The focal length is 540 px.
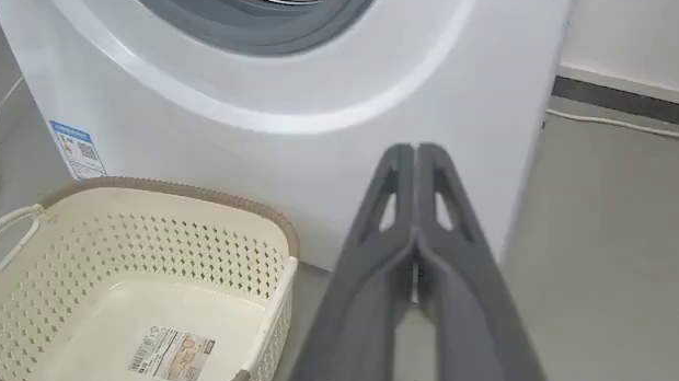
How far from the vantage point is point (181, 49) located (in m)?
0.558

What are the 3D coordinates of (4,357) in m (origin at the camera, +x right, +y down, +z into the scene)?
(-0.336, 0.167, 0.589)

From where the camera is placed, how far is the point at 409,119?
0.457 m

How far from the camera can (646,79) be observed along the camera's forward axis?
86.2 centimetres

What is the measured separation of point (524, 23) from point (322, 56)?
0.631 ft

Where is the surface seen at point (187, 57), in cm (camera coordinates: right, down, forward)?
(-15.7, -13.8, 56.1)

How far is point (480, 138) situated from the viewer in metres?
0.436

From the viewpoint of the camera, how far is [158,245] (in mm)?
688

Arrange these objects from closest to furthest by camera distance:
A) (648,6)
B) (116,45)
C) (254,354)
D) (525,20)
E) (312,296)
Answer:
(525,20)
(254,354)
(116,45)
(312,296)
(648,6)

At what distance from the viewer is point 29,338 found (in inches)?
24.57

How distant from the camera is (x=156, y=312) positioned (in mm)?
689

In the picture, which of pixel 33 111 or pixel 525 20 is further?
pixel 33 111

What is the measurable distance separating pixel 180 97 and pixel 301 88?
15.3cm

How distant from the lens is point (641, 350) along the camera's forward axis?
0.625 metres

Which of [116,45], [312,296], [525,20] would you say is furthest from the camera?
[312,296]

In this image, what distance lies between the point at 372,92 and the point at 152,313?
0.403 meters

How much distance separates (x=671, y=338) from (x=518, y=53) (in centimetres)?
47.5

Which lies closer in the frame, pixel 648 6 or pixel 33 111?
pixel 648 6

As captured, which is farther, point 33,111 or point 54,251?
point 33,111

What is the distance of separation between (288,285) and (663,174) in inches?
26.03

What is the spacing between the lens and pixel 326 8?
43.9cm

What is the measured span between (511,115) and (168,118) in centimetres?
38.8

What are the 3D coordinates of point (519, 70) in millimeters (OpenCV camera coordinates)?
(132, -88, 377)
